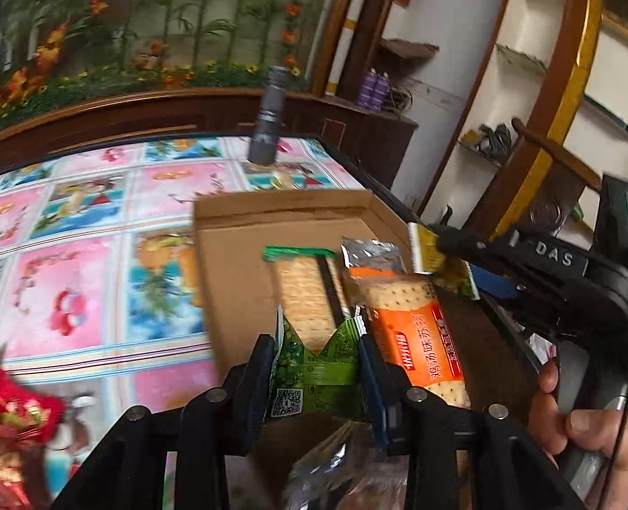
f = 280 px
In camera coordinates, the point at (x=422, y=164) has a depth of 1471 mm.
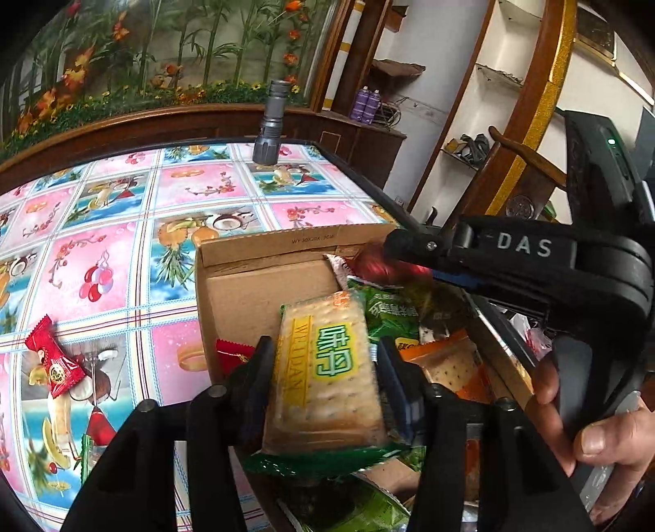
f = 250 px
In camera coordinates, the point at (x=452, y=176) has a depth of 1169 mm.
